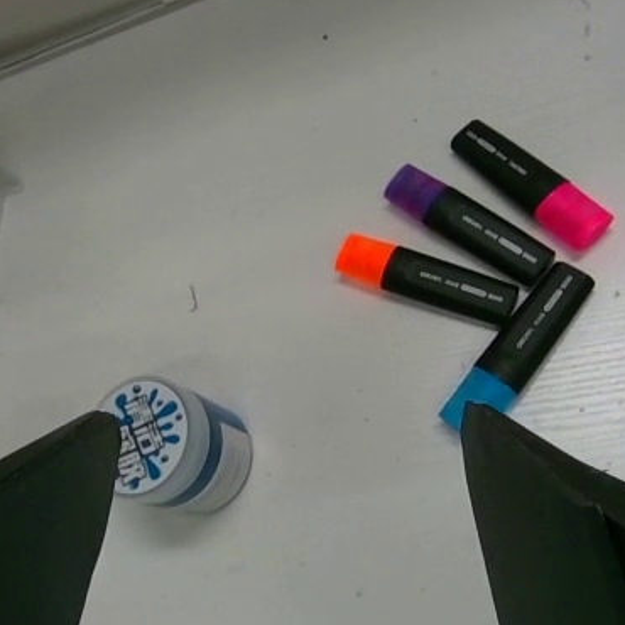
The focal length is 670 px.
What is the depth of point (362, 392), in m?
0.376
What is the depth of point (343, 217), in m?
0.420
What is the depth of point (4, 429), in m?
0.458
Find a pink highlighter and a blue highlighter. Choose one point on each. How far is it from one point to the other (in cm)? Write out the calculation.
Pink highlighter: pixel (529, 183), depth ≈ 36.7 cm
Blue highlighter: pixel (517, 352), depth ≈ 33.7 cm
Difference across the image ≈ 9.4 cm
Depth difference = 36.7 − 33.7 = 3.0 cm
Distance = √(difference across the image² + depth difference²) = √(9.4² + 3.0²) = 9.9 cm
